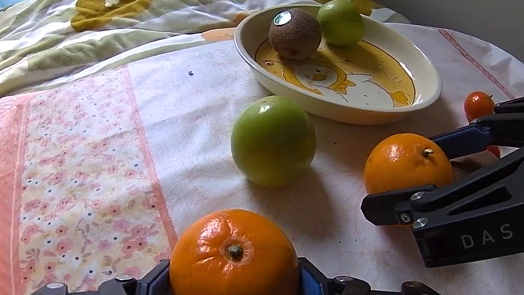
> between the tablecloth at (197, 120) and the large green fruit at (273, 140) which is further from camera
the tablecloth
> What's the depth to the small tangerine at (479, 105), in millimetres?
roughly 235 millimetres
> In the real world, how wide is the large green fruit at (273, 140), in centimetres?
roughly 5.4 centimetres
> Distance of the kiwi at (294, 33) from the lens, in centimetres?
roughly 25.6 centimetres
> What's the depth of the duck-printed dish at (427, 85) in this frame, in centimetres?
roughly 24.3 centimetres
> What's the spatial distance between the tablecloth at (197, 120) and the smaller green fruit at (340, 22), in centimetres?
roughly 18.1 centimetres
